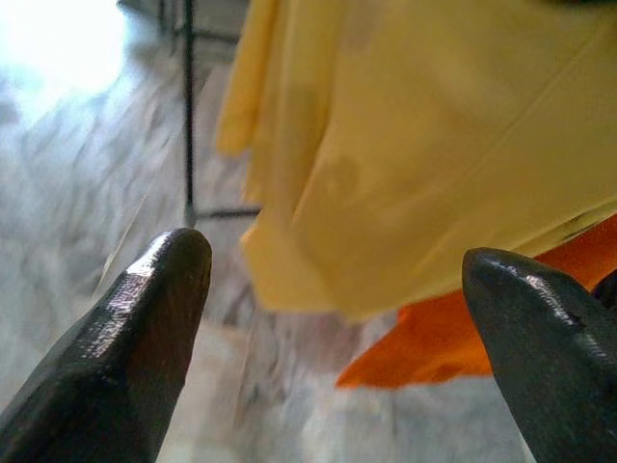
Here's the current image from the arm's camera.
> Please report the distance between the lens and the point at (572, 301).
67mm.
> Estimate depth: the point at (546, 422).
68mm.
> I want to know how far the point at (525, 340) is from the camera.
73mm.
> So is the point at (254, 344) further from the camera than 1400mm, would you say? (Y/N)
N.
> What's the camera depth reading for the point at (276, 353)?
761mm.
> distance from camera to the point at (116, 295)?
66mm.
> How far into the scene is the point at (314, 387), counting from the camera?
745mm.
